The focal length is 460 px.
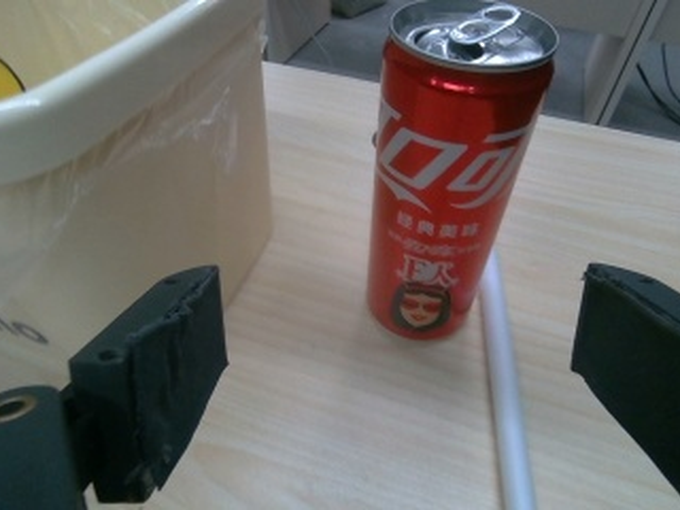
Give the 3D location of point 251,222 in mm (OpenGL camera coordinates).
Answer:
(-47, 18, -252)

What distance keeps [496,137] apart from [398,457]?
13.9 cm

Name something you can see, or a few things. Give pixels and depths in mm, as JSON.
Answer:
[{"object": "white straw", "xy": [504, 383], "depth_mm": 218}, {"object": "can", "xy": [457, 168], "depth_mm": 155}]

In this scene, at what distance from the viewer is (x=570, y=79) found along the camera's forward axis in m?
1.781

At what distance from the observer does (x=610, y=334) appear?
8.2cm

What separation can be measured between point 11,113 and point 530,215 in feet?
0.925

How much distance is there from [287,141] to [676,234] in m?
0.279

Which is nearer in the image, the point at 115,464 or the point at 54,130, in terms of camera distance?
the point at 115,464

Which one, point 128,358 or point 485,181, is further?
point 485,181

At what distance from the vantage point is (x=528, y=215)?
0.305m

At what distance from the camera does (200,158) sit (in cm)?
18.4

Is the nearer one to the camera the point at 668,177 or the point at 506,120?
the point at 506,120

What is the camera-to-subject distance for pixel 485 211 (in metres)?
0.172

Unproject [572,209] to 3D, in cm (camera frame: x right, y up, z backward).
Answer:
(15.9, 3.1, -30.9)

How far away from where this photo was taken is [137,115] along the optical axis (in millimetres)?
144

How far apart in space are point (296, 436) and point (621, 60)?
5.177 feet

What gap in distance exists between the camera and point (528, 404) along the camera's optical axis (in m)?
0.216

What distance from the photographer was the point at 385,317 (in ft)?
0.758
